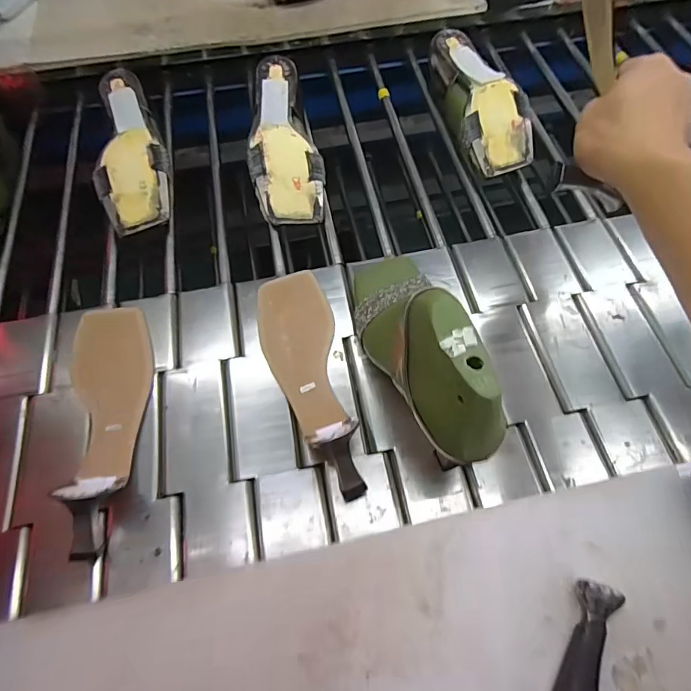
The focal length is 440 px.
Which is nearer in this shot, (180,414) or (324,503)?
(324,503)

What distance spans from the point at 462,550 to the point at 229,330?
12.13 inches

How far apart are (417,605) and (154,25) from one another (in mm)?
801

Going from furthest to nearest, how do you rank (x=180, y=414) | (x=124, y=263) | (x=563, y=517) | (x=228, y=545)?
(x=124, y=263) > (x=180, y=414) > (x=228, y=545) > (x=563, y=517)

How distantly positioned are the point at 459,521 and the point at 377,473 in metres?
0.091

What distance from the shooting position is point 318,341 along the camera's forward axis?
456mm

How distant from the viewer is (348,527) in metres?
0.367

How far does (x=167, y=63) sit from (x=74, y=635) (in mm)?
752

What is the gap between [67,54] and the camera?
0.630 metres

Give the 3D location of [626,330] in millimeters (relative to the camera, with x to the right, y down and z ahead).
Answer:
(292, -14, 457)

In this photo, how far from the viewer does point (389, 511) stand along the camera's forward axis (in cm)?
37.4

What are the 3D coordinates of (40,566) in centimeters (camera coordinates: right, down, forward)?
(-25.5, 18.6, 35.6)

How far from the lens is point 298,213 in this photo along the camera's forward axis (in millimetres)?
534

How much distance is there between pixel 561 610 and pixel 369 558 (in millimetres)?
134

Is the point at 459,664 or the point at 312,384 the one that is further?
the point at 312,384

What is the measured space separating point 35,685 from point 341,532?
234 mm

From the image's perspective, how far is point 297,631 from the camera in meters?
0.284

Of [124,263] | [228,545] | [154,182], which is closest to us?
[228,545]

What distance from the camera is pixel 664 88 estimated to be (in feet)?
1.095

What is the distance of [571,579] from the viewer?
29.9cm

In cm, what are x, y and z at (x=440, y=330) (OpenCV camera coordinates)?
(6.7, -0.9, 31.1)

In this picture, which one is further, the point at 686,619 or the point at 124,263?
the point at 124,263

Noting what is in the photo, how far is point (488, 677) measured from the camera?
27.3cm
